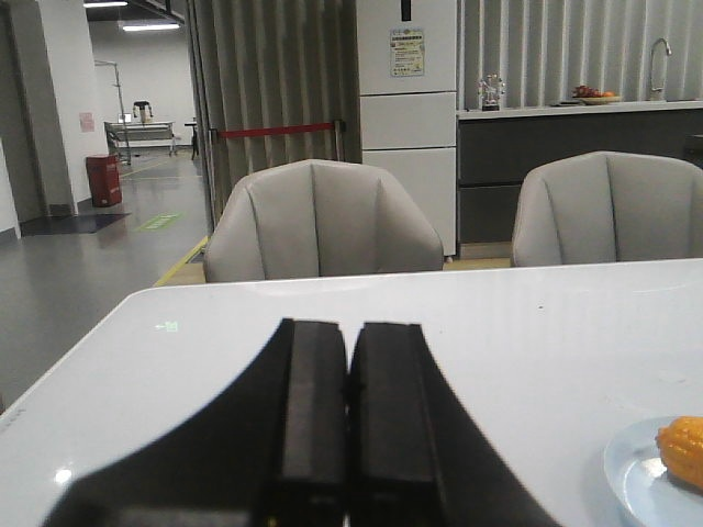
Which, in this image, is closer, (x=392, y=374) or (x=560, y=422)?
(x=392, y=374)

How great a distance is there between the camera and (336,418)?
0.277 feet

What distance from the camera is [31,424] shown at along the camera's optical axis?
0.531 meters

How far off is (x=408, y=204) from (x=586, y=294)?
1.452 feet

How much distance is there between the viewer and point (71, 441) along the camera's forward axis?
0.498m

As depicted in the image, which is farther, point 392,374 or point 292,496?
point 392,374

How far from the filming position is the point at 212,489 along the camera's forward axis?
64 millimetres

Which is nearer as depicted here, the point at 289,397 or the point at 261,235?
the point at 289,397

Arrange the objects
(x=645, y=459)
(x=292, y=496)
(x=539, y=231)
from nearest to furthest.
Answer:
(x=292, y=496) < (x=645, y=459) < (x=539, y=231)

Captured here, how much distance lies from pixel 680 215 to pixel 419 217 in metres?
0.502

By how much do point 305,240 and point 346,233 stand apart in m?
0.090

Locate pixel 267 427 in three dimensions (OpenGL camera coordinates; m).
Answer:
(-0.012, -0.027, -0.077)

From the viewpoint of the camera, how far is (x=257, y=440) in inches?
2.90

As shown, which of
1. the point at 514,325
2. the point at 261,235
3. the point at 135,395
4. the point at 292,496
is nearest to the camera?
the point at 292,496

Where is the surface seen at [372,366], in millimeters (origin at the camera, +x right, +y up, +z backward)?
(4, -23, -96)

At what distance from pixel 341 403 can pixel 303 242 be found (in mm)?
1084

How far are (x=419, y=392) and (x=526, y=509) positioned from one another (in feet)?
0.086

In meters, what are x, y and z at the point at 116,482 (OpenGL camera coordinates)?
(-0.028, -0.029, -0.064)

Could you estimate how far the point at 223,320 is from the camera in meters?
0.772

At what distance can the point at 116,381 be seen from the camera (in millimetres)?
608

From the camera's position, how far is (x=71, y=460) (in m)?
0.470

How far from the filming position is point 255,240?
1119 millimetres

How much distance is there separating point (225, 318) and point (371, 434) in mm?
726
